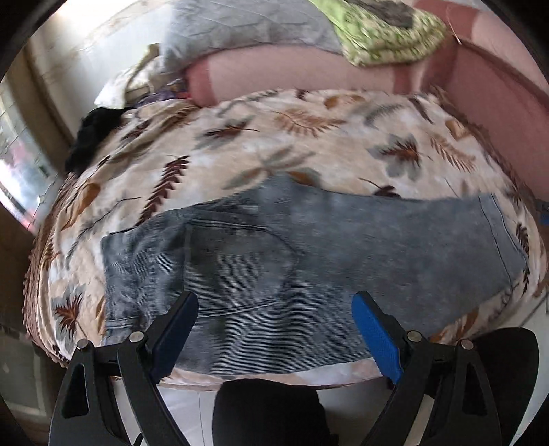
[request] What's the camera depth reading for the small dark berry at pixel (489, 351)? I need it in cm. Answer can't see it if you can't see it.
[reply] can't see it
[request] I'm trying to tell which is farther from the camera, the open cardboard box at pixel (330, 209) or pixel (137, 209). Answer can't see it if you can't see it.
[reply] can't see it
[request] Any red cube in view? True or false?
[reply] False
[request] Find the leaf-patterned bed cover and give the pixel. Answer can't see it if you can't see it.
[reply] (260, 144)
